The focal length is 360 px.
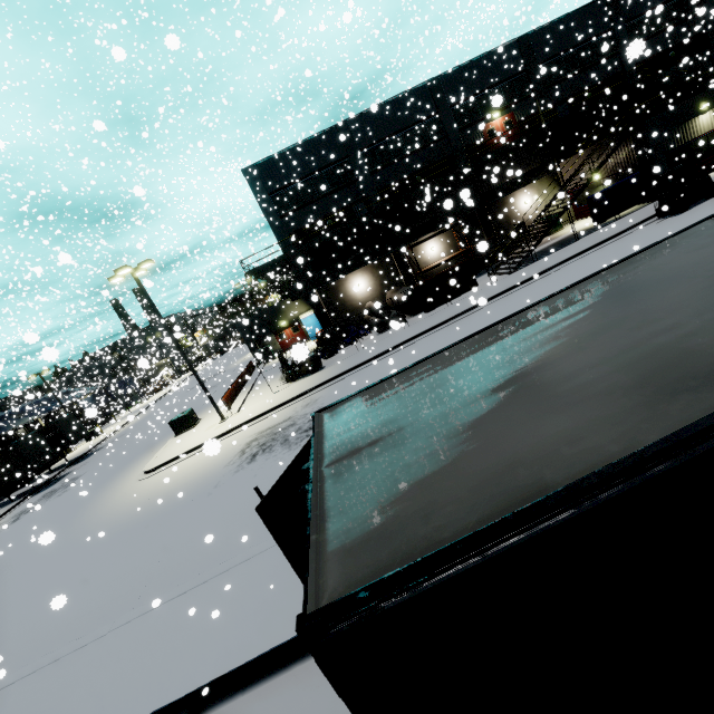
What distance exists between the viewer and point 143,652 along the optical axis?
7.02 meters

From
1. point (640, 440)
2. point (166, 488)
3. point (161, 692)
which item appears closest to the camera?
point (640, 440)

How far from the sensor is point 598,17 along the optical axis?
28734 mm

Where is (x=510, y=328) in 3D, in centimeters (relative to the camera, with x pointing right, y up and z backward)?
(166, 31, -387)

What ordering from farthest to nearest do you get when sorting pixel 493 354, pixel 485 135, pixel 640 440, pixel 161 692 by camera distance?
pixel 485 135
pixel 161 692
pixel 493 354
pixel 640 440

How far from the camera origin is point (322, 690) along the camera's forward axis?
5.31m

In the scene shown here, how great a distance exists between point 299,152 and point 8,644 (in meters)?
30.2

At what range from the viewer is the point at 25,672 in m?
8.09

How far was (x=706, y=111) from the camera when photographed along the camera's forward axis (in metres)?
23.2

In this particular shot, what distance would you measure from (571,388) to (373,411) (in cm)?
174

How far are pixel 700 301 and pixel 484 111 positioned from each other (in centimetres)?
3384

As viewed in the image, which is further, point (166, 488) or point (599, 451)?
point (166, 488)

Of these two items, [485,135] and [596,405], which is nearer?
[596,405]

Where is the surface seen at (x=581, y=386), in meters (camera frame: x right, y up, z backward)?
(1.47, -0.19, -2.33)

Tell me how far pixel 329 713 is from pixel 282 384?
19.9 metres

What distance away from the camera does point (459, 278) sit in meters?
22.5

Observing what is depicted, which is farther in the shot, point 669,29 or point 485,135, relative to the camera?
point 485,135

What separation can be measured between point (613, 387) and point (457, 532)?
1341 millimetres

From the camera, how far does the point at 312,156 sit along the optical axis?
91.5 feet

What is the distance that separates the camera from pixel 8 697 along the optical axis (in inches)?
299

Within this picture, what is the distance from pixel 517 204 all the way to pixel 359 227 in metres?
13.8

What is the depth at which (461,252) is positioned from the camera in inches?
1137

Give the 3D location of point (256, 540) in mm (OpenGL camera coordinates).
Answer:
(-2616, -4755, -9250)
